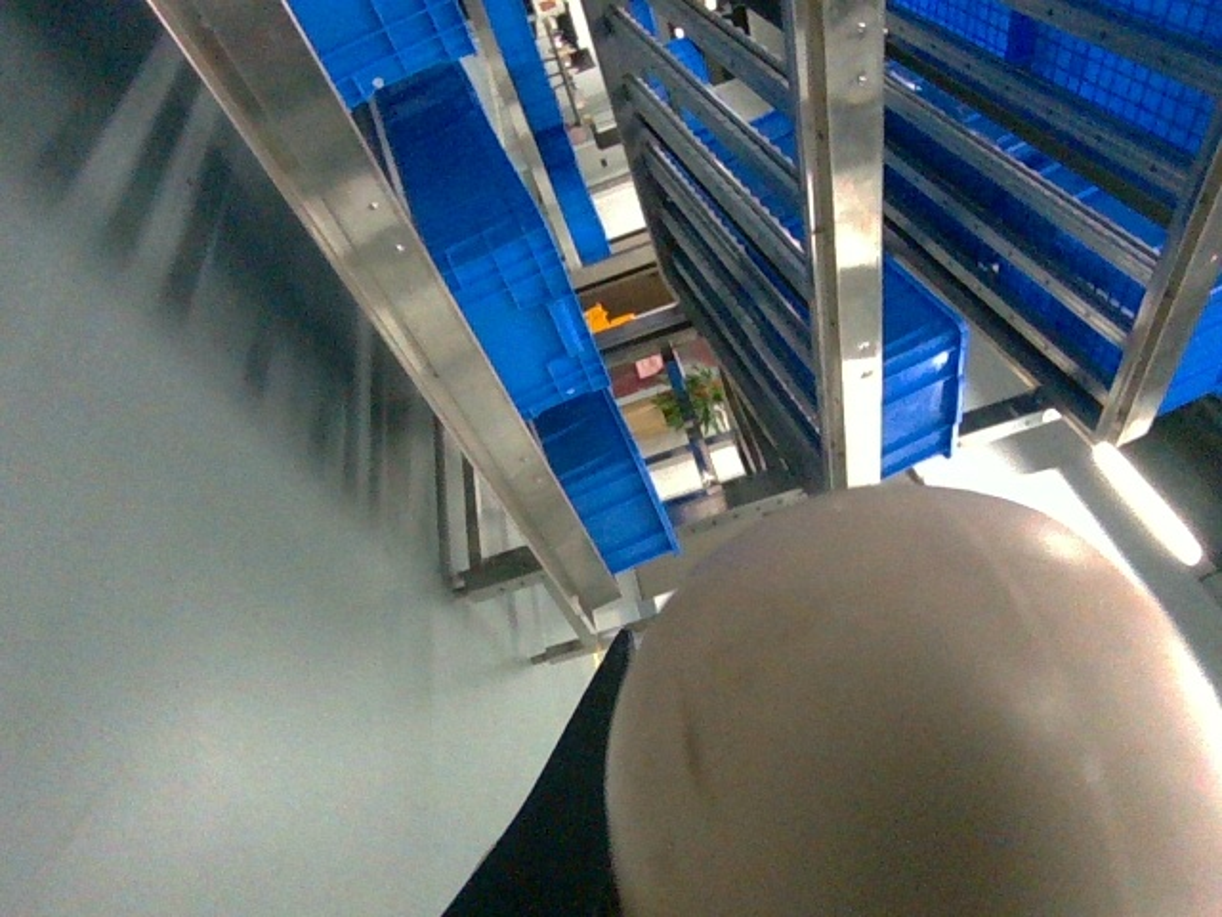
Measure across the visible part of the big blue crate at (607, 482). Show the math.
Real size ≈ 14.5 cm
Edge pixels: (571, 501), (644, 464)
Apparent size = √((644 − 571)² + (501 − 464)²) = 82 px
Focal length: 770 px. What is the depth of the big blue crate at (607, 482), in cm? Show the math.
Depth = focal length × real size / apparent size = 770 × 14.5 / 82 = 136.2 cm
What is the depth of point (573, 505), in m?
1.37
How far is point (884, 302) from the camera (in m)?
1.28
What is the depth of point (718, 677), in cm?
8.3
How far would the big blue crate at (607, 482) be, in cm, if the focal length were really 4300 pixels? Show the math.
Depth = focal length × real size / apparent size = 4300 × 14.5 / 82 = 760.4 cm
